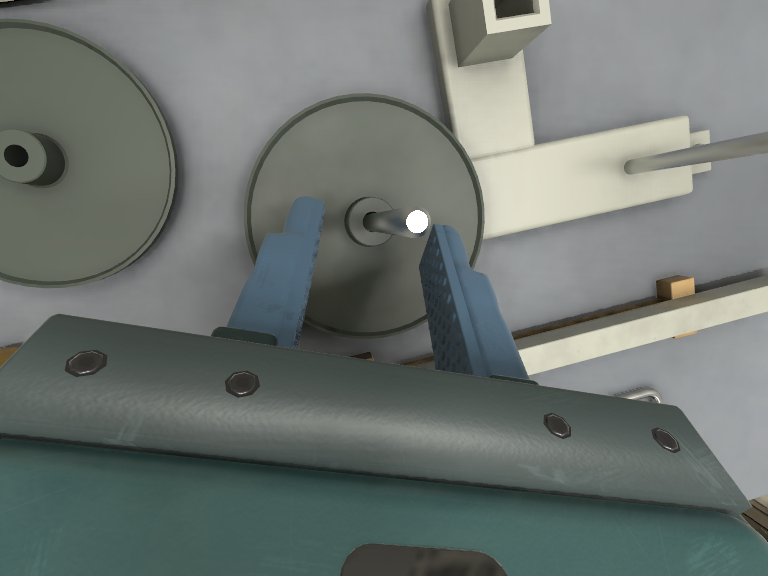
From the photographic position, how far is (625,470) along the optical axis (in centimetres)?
6.2

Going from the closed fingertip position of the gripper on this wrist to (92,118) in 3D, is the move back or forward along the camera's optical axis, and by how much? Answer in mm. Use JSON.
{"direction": "forward", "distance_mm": 31}

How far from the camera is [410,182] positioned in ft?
0.637

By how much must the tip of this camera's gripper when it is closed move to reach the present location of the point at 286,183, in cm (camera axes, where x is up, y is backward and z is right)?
(2.8, -3.4, -4.1)

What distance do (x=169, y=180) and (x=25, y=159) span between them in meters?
0.060

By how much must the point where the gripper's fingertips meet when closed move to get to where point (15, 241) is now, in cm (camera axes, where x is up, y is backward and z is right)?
(0.1, -3.4, -16.6)

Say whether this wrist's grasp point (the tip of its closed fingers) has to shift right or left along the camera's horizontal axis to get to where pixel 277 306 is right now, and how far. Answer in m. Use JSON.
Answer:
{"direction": "left", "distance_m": 0.020}

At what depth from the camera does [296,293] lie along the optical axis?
9.8 cm

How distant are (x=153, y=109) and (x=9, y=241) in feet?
0.295

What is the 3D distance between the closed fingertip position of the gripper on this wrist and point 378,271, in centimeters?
4.9

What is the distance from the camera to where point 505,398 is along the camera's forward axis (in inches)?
2.69

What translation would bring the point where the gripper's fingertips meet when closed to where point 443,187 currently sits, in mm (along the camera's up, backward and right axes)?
(29, -46, 33)

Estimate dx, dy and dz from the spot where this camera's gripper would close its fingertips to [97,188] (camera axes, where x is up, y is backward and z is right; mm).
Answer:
(26, -35, -129)

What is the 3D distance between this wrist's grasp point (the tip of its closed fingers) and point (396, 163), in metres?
0.057

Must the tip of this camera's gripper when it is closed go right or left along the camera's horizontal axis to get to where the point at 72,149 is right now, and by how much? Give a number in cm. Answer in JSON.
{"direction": "left", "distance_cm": 13.8}

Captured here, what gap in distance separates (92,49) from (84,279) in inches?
4.06

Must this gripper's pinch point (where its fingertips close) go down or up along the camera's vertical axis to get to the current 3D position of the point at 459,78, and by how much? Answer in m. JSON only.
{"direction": "up", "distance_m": 0.085}

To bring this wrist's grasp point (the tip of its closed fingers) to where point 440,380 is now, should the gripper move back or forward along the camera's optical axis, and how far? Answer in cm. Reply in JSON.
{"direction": "back", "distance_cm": 8.3}

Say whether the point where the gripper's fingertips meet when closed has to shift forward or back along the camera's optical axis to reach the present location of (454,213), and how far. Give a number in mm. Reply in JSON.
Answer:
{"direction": "forward", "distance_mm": 49}

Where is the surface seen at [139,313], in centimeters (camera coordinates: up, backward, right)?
(-1.3, -21.0, -12.7)
